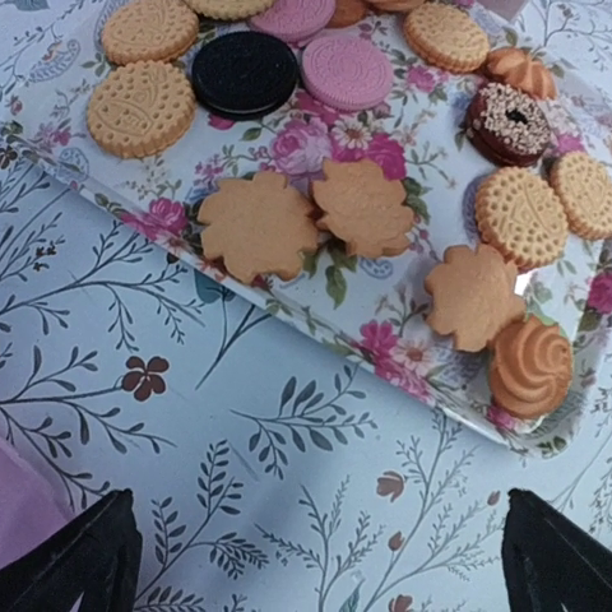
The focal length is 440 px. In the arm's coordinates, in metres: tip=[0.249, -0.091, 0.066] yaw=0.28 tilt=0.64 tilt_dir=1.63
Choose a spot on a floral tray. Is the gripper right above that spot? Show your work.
Floral tray: pixel (361, 306)
Spot straight below the gripper: (293, 467)
Offset right in the image ≈ 0.026 m
Offset up in the image ≈ 0.062 m
Image right, in the arm's axes = (cos(yaw), sin(yaw)) = (cos(0.28), sin(0.28)) = (0.961, 0.276)
Image up, in the arm's axes = (-sin(yaw), cos(yaw)) = (-0.276, 0.961)
Move = offset right · image right + offset up · image up = 0.026 · (0.961, 0.276) + 0.062 · (-0.276, 0.961) = (0.008, 0.067) m
Target = tip + move = (0.249, -0.091) + (0.008, 0.067) = (0.257, -0.024) m
Length of the move = √(0.008² + 0.067²) = 0.067 m
Lined up (within 0.02 m)? 0.067 ≥ 0.02, so no
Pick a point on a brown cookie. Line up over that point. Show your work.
Brown cookie: pixel (262, 230)
Spot straight below the gripper: (293, 467)
Offset right in the image ≈ -0.013 m
Offset up in the image ≈ 0.087 m
Image right, in the arm's axes = (cos(yaw), sin(yaw)) = (cos(0.28), sin(0.28)) = (0.961, 0.276)
Image up, in the arm's axes = (-sin(yaw), cos(yaw)) = (-0.276, 0.961)
Move = offset right · image right + offset up · image up = -0.013 · (0.961, 0.276) + 0.087 · (-0.276, 0.961) = (-0.037, 0.080) m
Target = tip + move = (0.249, -0.091) + (-0.037, 0.080) = (0.212, -0.011) m
Length of the move = √((-0.037)² + 0.080²) = 0.088 m
Already lined up (within 0.02 m)? 0.088 ≥ 0.02, so no
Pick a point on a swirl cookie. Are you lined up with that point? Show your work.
Swirl cookie: pixel (531, 369)
Spot straight below the gripper: (293, 467)
Offset right in the image ≈ 0.086 m
Offset up in the image ≈ 0.036 m
Image right, in the arm's axes = (cos(yaw), sin(yaw)) = (cos(0.28), sin(0.28)) = (0.961, 0.276)
Image up, in the arm's axes = (-sin(yaw), cos(yaw)) = (-0.276, 0.961)
Move = offset right · image right + offset up · image up = 0.086 · (0.961, 0.276) + 0.036 · (-0.276, 0.961) = (0.073, 0.058) m
Target = tip + move = (0.249, -0.091) + (0.073, 0.058) = (0.322, -0.033) m
Length of the move = √(0.073² + 0.058²) = 0.093 m
Lined up (within 0.02 m)? 0.093 ≥ 0.02, so no
